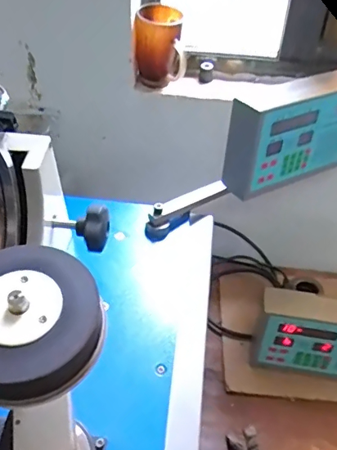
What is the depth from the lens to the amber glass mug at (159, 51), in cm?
83.1
